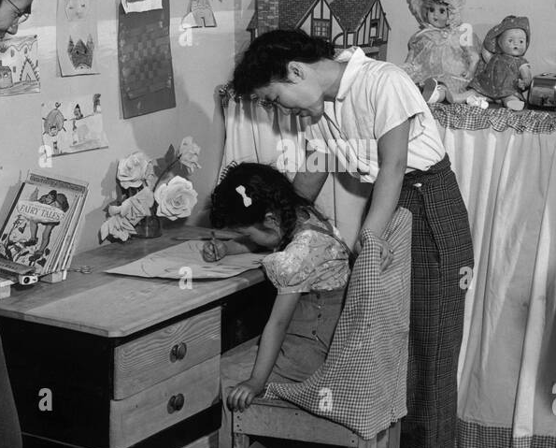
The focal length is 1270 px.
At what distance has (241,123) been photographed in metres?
4.19

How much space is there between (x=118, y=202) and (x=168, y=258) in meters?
0.33

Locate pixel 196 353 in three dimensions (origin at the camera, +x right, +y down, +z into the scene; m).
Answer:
(-0.21, 0.33, 3.26)

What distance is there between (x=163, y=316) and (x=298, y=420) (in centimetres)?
48

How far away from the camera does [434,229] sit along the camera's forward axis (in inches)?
142

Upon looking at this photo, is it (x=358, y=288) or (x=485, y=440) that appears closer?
(x=358, y=288)

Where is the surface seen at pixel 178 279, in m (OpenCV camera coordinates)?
(-0.26, 0.15, 3.37)

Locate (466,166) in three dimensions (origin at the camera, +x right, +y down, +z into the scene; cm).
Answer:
(57, -18, 383)

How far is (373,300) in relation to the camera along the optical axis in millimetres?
3200

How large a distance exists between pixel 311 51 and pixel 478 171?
69 cm

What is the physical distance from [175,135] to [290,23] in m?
0.58

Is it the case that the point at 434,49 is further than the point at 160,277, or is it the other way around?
the point at 434,49

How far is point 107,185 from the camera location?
3.77 m

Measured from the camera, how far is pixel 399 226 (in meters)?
3.28

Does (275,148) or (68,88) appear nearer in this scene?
(68,88)

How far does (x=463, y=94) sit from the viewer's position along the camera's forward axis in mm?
3970

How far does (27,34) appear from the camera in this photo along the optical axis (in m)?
3.36

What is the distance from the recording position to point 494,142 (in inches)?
149

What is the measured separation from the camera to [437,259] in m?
3.63

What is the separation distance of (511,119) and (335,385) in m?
1.08

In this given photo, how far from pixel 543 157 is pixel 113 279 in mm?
1312
